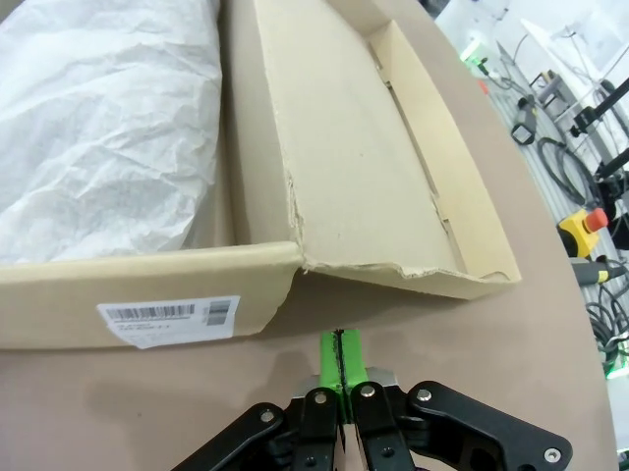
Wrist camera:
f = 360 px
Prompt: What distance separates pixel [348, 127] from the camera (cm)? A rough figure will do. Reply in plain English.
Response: From the lens, pixel [348, 127] is about 18 cm away.

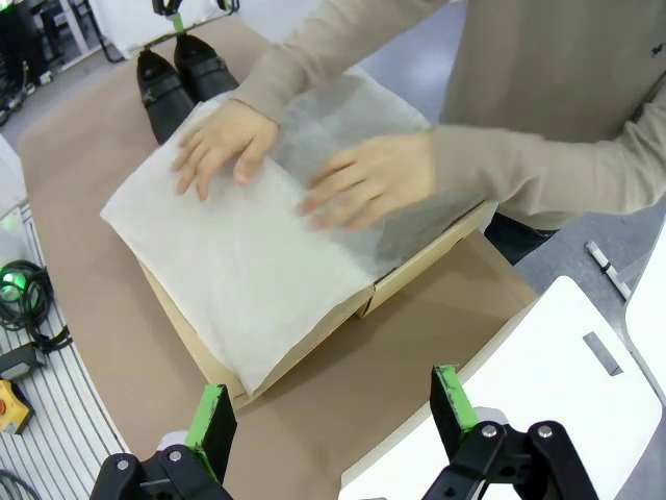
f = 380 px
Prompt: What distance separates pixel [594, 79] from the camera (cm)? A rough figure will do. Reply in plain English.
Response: From the lens, pixel [594, 79] is about 34 cm away.

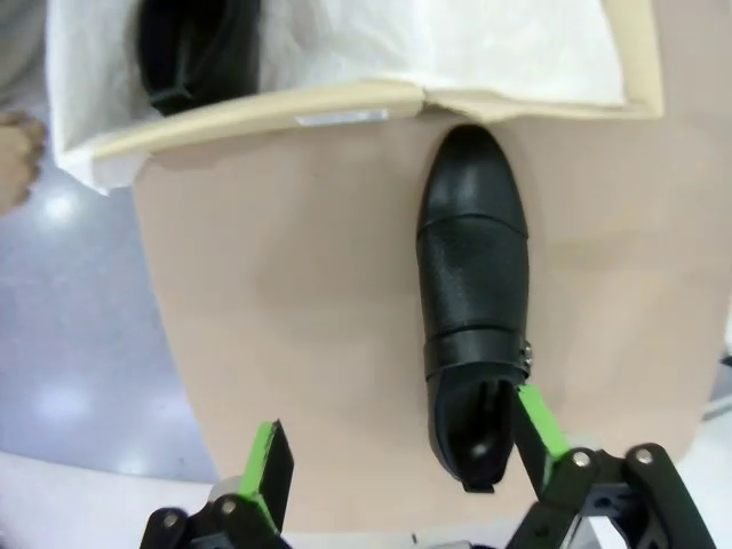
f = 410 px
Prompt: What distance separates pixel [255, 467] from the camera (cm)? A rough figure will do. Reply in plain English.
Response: From the lens, pixel [255, 467] is about 11 cm away.

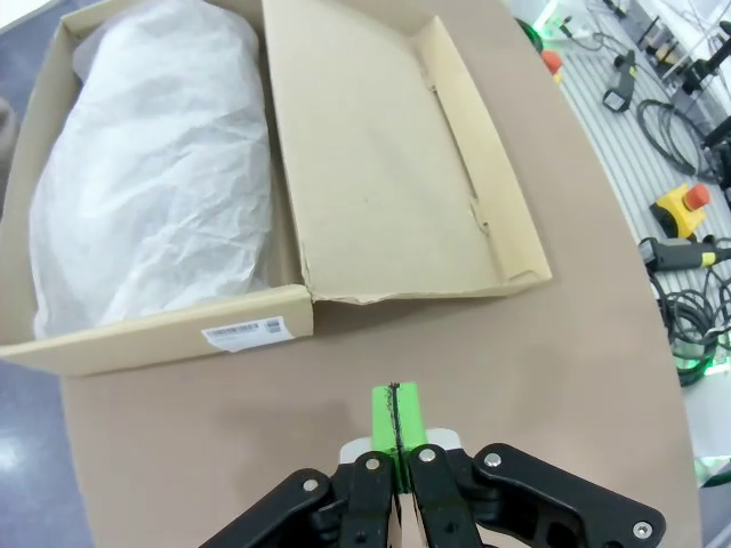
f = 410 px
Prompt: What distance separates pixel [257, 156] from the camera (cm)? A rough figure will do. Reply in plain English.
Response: From the lens, pixel [257, 156] is about 30 cm away.

